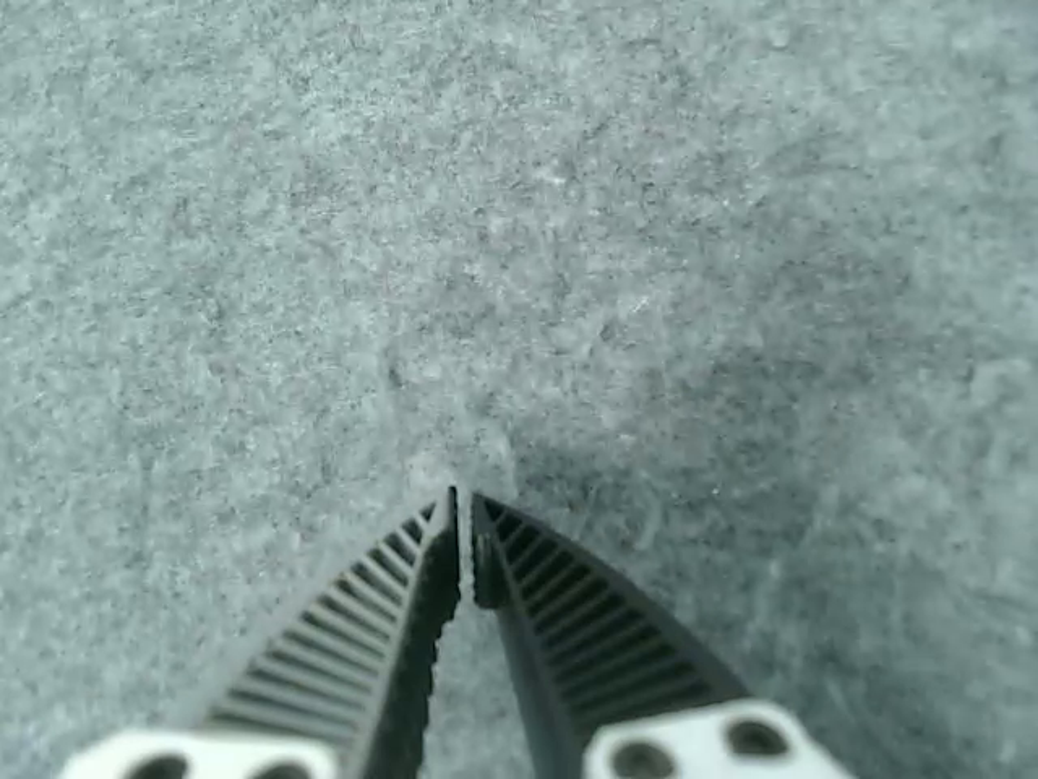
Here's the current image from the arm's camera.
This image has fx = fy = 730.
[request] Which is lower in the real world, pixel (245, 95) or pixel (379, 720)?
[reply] pixel (245, 95)
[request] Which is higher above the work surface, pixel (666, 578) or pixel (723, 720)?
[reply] pixel (723, 720)
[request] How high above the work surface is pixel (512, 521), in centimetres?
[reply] 3.0
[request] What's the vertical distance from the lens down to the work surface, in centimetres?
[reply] 15.5
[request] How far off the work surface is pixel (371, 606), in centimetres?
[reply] 5.5
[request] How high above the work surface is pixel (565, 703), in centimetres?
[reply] 6.5
